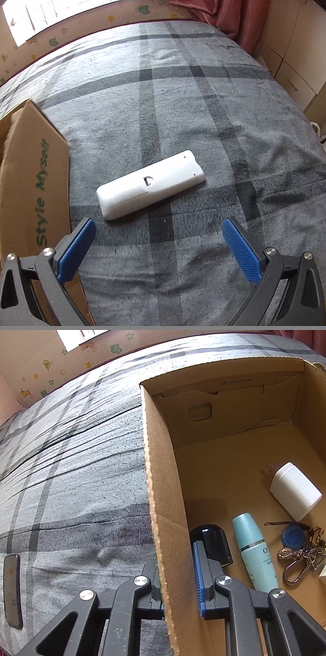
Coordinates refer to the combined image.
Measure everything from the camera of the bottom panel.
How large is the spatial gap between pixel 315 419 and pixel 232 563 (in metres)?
0.218

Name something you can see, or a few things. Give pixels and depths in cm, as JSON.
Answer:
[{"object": "box wall", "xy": [161, 503], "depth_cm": 9.5}]

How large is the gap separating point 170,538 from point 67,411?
62.1 centimetres

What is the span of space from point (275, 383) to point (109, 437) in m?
0.297

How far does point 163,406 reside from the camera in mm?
191

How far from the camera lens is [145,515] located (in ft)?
0.691

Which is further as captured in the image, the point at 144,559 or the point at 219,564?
the point at 144,559

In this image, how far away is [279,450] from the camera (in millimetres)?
196

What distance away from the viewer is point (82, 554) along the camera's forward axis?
0.686 feet

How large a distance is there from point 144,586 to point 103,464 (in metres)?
0.252

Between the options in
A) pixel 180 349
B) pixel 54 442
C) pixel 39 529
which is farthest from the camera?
pixel 180 349

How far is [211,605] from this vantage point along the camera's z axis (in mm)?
65

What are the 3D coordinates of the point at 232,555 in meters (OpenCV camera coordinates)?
(0.068, 0.062, 0.157)

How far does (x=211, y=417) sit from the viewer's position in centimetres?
20.9

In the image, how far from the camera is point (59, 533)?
243 millimetres

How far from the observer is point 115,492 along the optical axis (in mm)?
246

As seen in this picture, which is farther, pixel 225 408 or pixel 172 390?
pixel 225 408

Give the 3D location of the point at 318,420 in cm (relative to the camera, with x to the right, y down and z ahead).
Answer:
(20.0, -10.1, 15.0)
